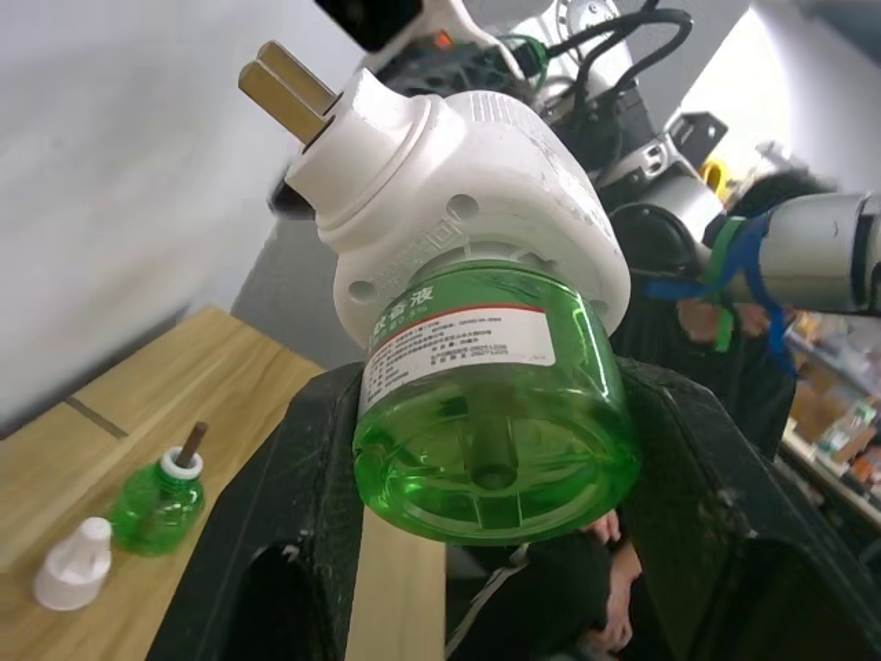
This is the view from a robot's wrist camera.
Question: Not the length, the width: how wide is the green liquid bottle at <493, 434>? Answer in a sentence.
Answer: The true width of the green liquid bottle at <493, 434> is 36 millimeters.

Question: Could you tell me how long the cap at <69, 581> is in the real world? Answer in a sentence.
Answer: The longest side of the cap at <69, 581> is approximately 44 millimeters.

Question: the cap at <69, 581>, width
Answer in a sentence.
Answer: To fit around the cap at <69, 581>, the fingers should spread 26 millimeters.

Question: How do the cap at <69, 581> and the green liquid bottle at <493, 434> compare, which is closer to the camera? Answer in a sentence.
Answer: In this photo, of the cap at <69, 581> and the green liquid bottle at <493, 434>, the one closer to the camera is the green liquid bottle.

